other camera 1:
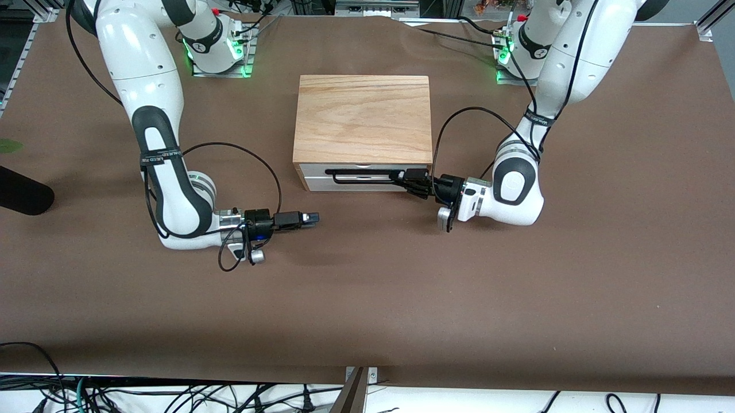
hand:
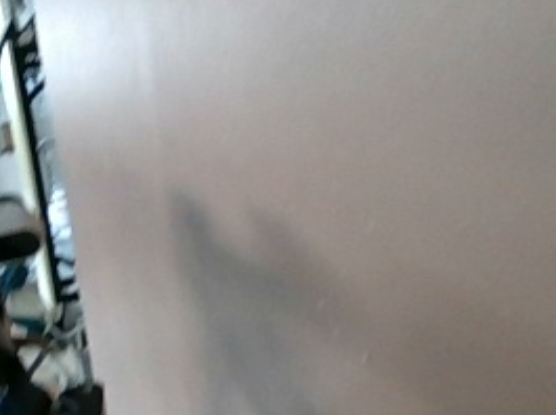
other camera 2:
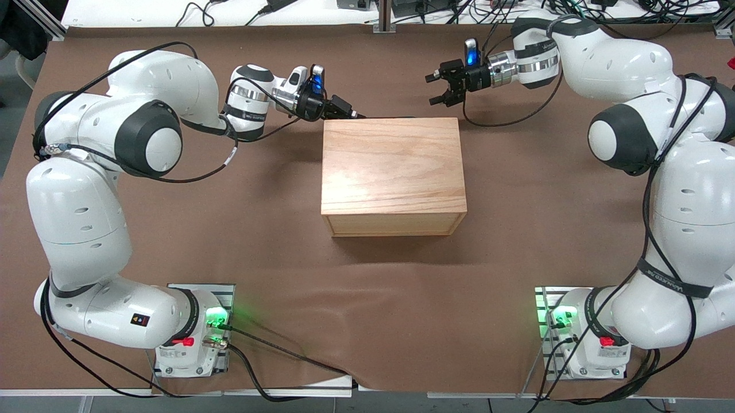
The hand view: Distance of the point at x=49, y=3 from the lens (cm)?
~114.2 cm
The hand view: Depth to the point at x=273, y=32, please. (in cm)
~41.3 cm
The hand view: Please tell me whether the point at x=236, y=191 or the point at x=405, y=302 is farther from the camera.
the point at x=236, y=191
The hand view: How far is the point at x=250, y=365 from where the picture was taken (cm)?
~53.0 cm
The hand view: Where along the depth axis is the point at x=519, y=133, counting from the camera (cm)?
~25.1 cm
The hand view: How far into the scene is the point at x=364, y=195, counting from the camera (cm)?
~34.8 cm
